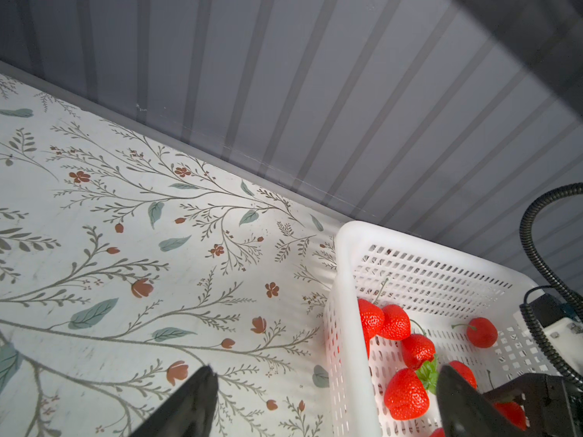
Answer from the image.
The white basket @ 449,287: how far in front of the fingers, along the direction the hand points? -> 8.0 inches
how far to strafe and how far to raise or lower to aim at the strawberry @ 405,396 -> Right by 3.0 inches, then down by 6.0 inches
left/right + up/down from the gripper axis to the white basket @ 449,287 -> Right by 6.3 inches, then down by 4.7 inches
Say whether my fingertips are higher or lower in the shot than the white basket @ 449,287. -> Lower
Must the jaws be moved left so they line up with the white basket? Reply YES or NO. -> NO
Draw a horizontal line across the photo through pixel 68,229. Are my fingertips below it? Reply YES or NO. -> YES
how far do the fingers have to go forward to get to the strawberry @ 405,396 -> 3.6 inches
